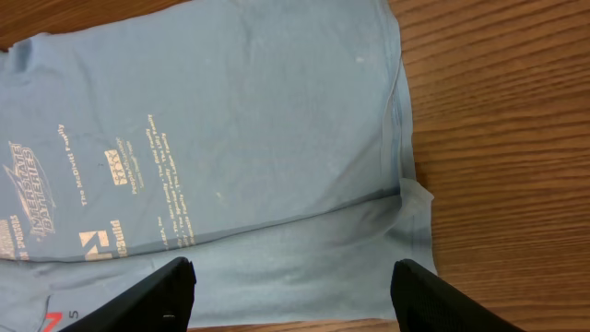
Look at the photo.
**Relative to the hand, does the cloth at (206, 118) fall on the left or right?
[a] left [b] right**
a

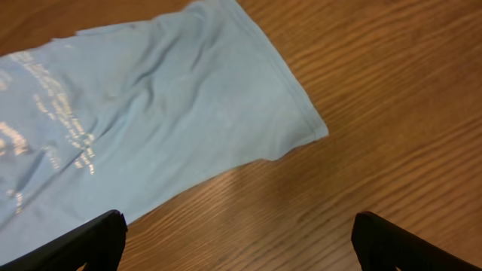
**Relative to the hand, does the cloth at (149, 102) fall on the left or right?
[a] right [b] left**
b

